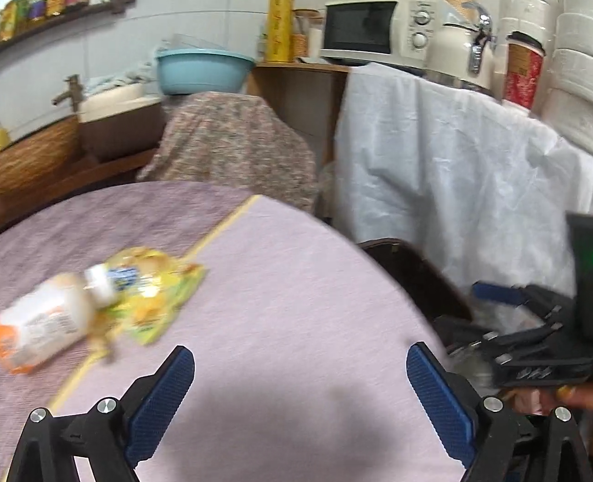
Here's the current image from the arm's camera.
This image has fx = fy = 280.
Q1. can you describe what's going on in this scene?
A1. a gripper is held over a pale pinkish-purple table with a white and orange bottle lying next to a yellow and green wrapper. behind it are a blue basin, a kettle and a red paper cup, with a white plastic sheet hanging down on the right. another black gripper is partly visible at the right edge.

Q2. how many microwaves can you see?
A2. there is one microwave.

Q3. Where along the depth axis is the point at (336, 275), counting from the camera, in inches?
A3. 11.4 in.

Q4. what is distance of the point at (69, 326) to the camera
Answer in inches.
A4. 6.7 in.

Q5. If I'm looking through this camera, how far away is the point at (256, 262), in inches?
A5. 11.7 in.

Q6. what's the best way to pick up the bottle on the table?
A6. grip it around the body, gently

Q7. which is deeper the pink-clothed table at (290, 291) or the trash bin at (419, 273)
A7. The trash bin.

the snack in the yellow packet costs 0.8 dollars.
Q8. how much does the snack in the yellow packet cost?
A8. it costs 0.8 dollars.

